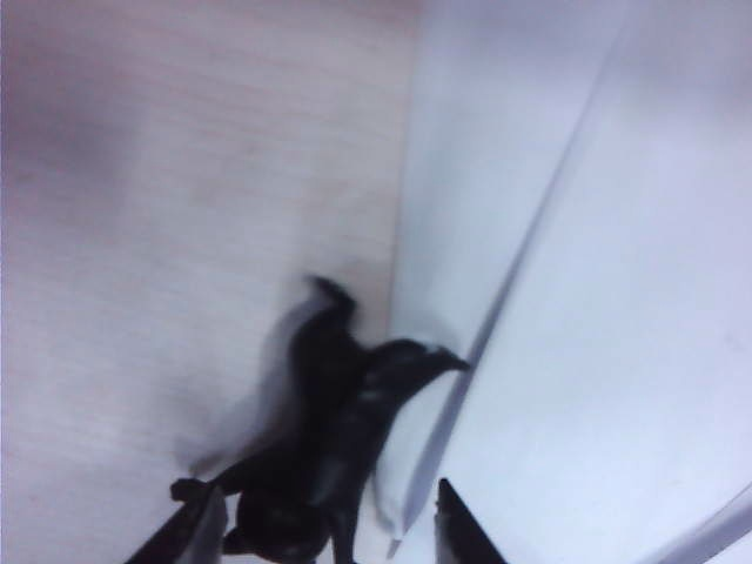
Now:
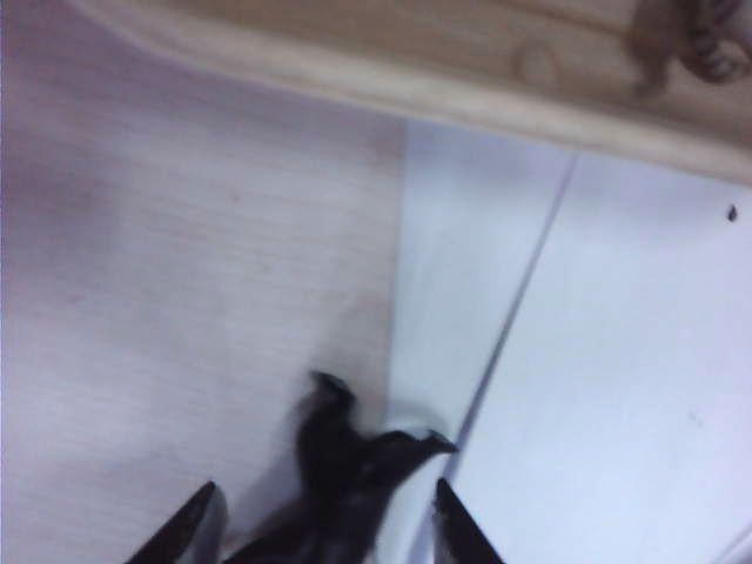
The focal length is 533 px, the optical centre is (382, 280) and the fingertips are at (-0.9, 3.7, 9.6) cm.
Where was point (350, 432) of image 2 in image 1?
[350, 341]
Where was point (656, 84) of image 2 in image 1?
out of view
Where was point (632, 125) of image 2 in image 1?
out of view
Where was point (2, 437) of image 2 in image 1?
out of view
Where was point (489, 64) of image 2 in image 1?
out of view
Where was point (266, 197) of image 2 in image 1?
[260, 59]
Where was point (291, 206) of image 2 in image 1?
[288, 71]
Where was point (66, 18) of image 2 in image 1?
out of view
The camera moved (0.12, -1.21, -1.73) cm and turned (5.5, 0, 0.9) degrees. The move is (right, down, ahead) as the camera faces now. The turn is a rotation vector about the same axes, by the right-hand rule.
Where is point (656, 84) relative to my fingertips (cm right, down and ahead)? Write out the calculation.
Match in image 1: out of view, so can't triangulate
Depth by eye ~ 11.7 cm
Right of the camera = (x - centre x) * depth / focal length = (656 - 382) * 11.7 / 533 = 6.0 cm
Down from the camera = (y - centre y) * depth / focal length = (84 - 280) * 11.7 / 533 = -4.3 cm
From the fingertips = (right, down, depth) - fingertips = (6.0, -4.3, 11.7) - (-0.9, 3.7, 9.6) = (6.9, -8.0, 2.1) cm
Would the fingertips close on that exact spot? no
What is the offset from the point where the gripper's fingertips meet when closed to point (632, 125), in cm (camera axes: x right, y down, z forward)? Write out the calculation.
Match in image 1: out of view, so can't triangulate
Depth by eye ~ 8.0 cm
Right of the camera = (x - centre x) * depth / focal length = (632 - 382) * 8.0 / 533 = 3.8 cm
Down from the camera = (y - centre y) * depth / focal length = (125 - 280) * 8.0 / 533 = -2.3 cm
From the fingertips = (right, down, depth) - fingertips = (3.8, -2.3, 8.0) - (-0.9, 3.7, 9.6) = (4.7, -6.0, -1.6) cm
Would the fingertips close on that exact spot? no
